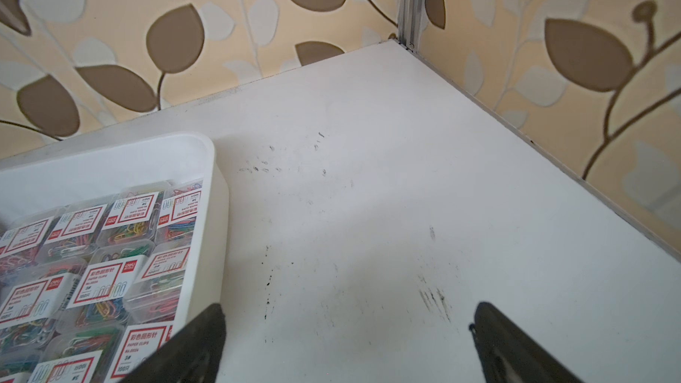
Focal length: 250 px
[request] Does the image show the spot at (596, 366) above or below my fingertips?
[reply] below
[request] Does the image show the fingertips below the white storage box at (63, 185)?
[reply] yes
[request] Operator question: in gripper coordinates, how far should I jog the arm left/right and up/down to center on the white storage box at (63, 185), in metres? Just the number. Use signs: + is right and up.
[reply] [-0.306, -0.039]
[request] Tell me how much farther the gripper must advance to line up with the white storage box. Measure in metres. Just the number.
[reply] 0.171
